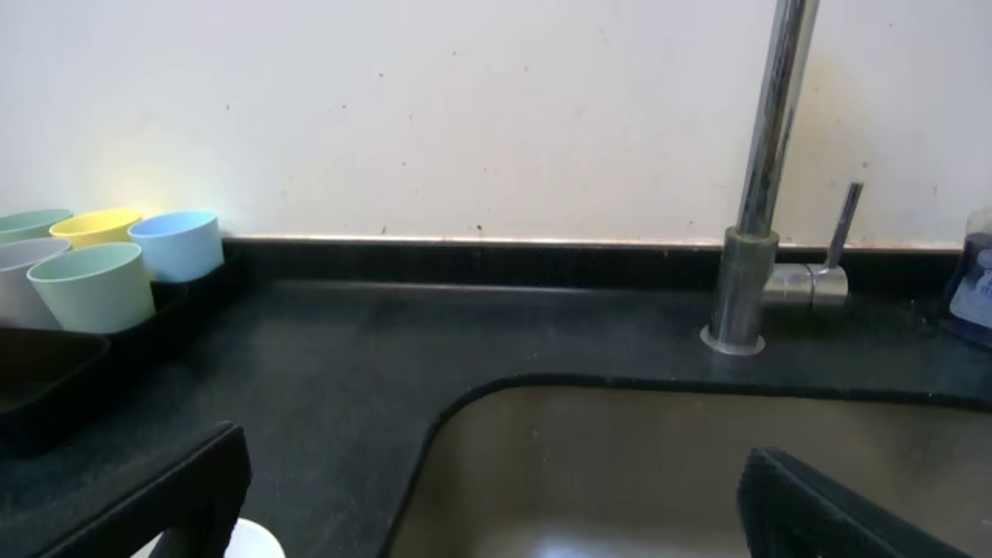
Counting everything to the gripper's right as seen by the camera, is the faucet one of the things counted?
yes
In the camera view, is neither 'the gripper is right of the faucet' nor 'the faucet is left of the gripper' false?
no
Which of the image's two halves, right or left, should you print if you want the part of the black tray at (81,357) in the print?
left
